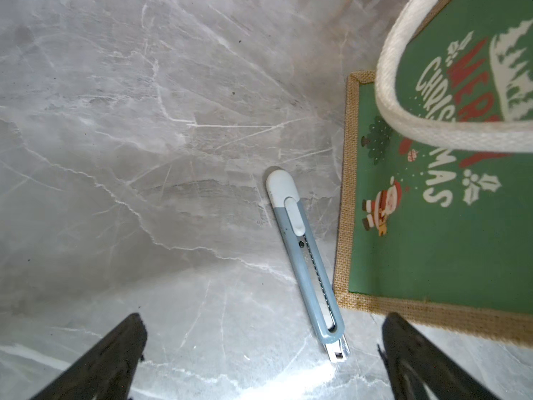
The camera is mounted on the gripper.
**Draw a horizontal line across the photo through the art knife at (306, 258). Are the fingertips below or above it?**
Below.

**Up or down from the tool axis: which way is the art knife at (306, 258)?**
Down.

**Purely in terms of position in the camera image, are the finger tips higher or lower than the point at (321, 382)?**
Higher.

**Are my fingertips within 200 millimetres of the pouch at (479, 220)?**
Yes

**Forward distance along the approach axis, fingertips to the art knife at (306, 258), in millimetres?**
Roughly 108 millimetres.

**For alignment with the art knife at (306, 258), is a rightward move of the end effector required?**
Yes

